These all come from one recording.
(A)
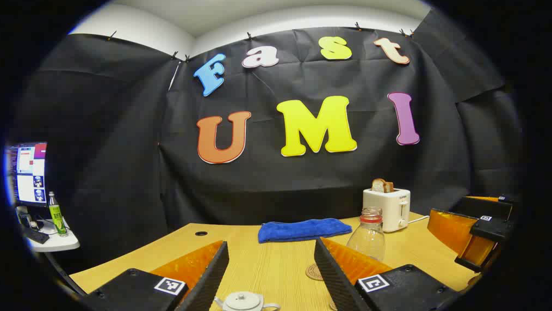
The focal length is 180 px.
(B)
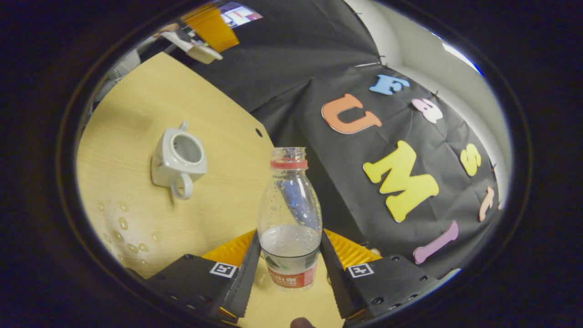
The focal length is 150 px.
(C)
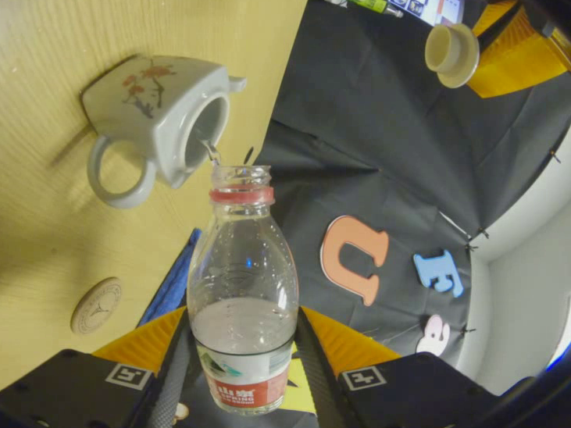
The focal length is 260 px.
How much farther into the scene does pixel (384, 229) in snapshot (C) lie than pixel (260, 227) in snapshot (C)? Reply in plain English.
Pixel (384, 229) in snapshot (C) sits deeper in the scene than pixel (260, 227) in snapshot (C), by 75.0 cm.

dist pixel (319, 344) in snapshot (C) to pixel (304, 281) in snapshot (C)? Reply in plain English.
Straight-line distance, pixel (319, 344) in snapshot (C) to pixel (304, 281) in snapshot (C): 65.2 cm.

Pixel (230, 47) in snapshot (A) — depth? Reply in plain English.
Measured from the camera, pixel (230, 47) in snapshot (A) is 101.0 cm away.

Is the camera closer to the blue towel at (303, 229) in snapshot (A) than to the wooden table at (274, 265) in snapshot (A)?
no

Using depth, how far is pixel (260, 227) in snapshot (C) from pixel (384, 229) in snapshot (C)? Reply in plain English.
Between pixel (260, 227) in snapshot (C) and pixel (384, 229) in snapshot (C), the distance is 83.5 cm.

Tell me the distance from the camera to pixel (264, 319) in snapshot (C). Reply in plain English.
Along the camera's viewing axis, pixel (264, 319) in snapshot (C) is 10.5 cm out.

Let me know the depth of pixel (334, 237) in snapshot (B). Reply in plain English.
Along the camera's viewing axis, pixel (334, 237) in snapshot (B) is 12.3 cm out.

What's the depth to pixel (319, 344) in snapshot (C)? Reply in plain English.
The picture puts pixel (319, 344) in snapshot (C) at a depth of 9.9 cm.

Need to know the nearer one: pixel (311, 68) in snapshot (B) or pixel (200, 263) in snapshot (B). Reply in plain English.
Comparing pixel (311, 68) in snapshot (B) and pixel (200, 263) in snapshot (B), the smaller distance from the camera belongs to pixel (200, 263) in snapshot (B).

